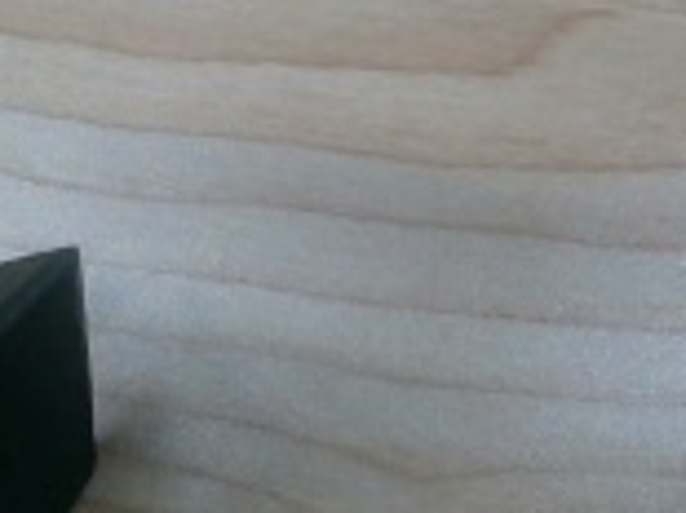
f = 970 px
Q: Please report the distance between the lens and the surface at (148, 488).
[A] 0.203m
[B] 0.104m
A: B
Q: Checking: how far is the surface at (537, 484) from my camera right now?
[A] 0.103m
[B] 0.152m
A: A
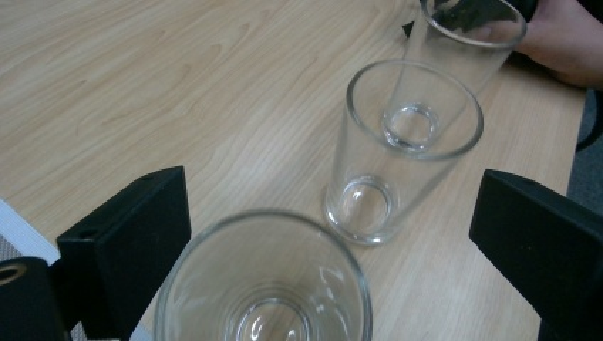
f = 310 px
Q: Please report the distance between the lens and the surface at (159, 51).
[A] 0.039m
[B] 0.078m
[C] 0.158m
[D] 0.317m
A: D
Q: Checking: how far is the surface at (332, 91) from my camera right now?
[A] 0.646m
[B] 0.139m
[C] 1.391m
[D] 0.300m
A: D
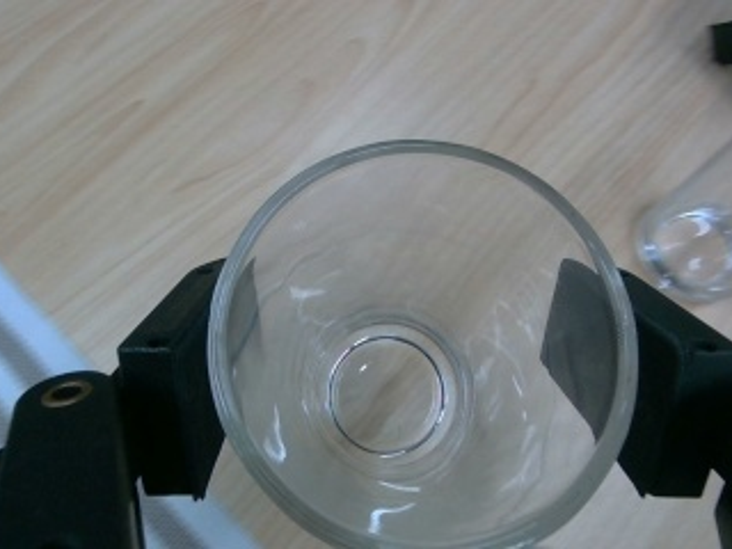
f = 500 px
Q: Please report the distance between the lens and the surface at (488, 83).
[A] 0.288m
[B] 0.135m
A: A
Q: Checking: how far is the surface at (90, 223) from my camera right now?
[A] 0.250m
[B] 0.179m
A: A
